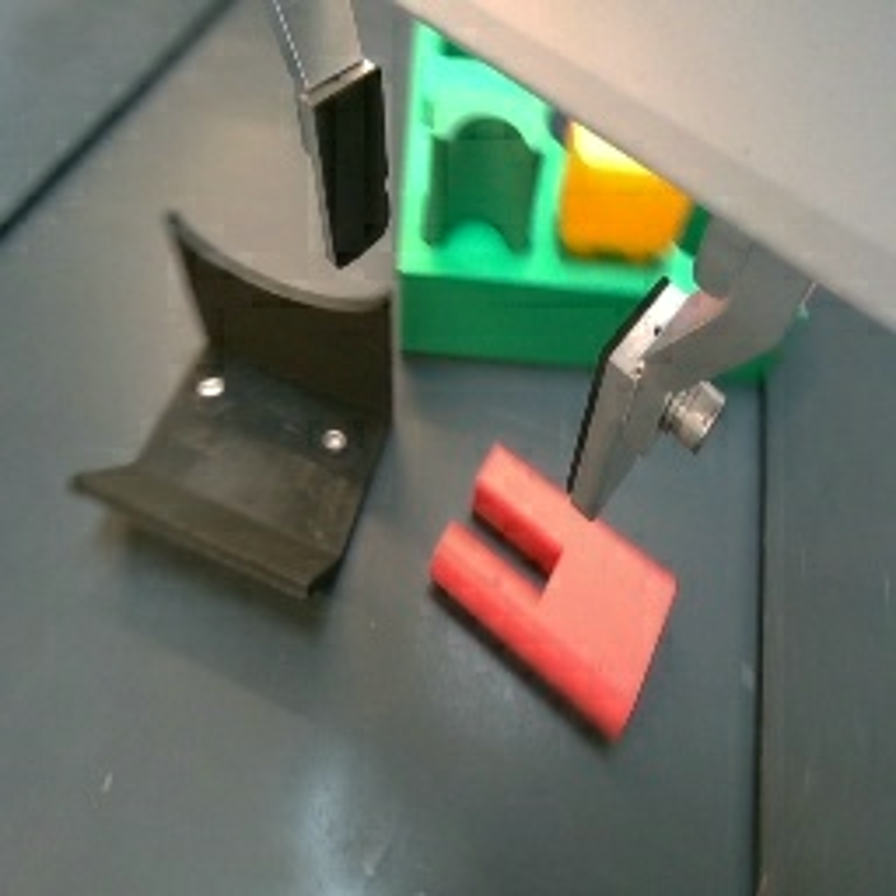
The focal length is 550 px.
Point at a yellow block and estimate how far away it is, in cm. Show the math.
Position in the image: (610, 204)
Edges: (565, 181), (664, 247)
Size in pixels = sqrt((664 - 565)**2 + (247 - 181)**2) = 119 px
Actual size ~ 6.2 cm
Depth = focal length * actual size / size in pixels = 550 * 6.2 / 119 = 28.7 cm
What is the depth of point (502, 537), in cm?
28.8
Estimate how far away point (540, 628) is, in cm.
24.3
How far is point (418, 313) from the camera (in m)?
0.317
